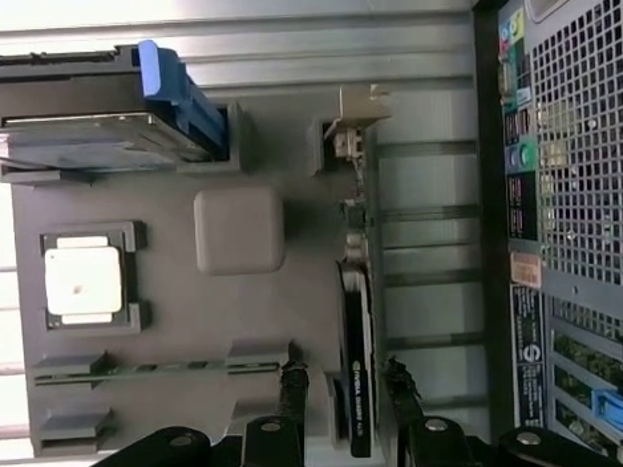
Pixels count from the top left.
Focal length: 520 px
| foreground pick, the gpu vs the spot at pixel [121, 297] | the gpu |
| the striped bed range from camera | striped bed not visible |
